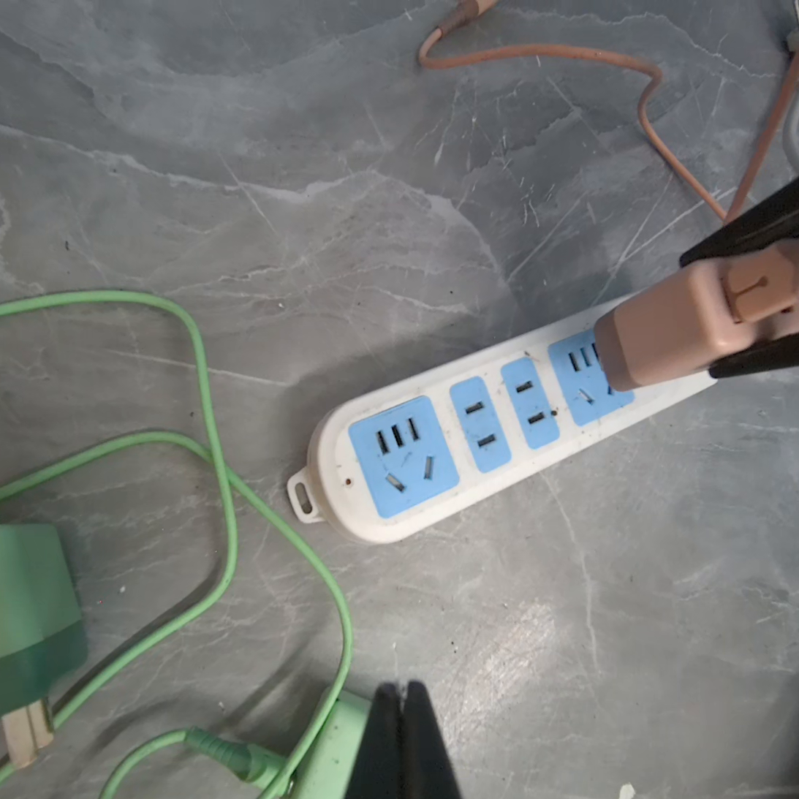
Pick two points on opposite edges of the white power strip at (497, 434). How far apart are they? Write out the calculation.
Real span ~ 5.0 cm
Edge pixels: (460, 358), (519, 479)
Span in pixels = sqrt((519 - 460)**2 + (479 - 358)**2) = 135 px
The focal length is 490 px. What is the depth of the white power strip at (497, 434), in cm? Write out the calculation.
Depth = focal length * real span / span in pixels = 490 * 5.0 / 135 = 18.1 cm
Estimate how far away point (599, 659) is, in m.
0.225
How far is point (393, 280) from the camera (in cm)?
22.0
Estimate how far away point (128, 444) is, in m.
0.178
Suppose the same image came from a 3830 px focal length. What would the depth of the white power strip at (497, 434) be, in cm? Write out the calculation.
Depth = focal length * real span / span in pixels = 3830 * 5.0 / 135 = 141.9 cm
